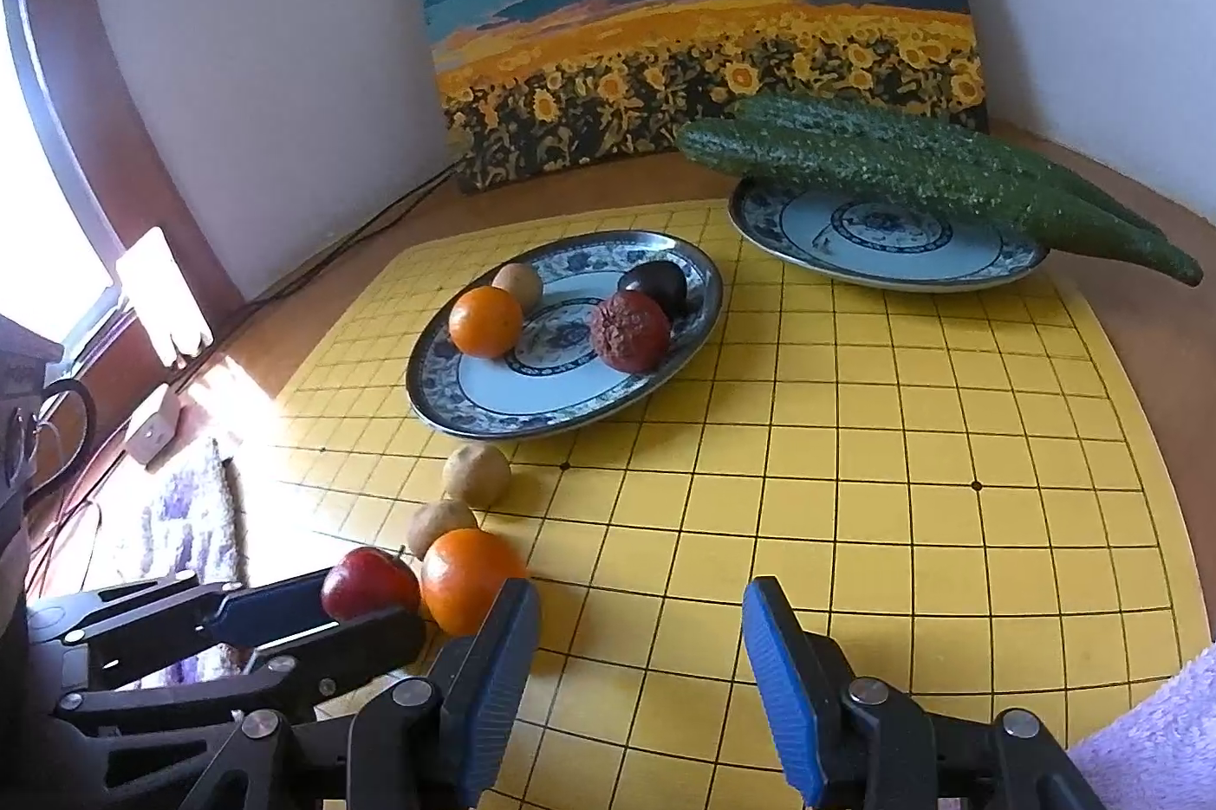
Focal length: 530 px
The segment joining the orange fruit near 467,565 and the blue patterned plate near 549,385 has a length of 0.100 m.
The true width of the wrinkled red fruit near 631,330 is 0.029 m.
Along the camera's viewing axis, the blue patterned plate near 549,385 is 0.216 m out.
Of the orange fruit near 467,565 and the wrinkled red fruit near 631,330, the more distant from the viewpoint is the wrinkled red fruit.
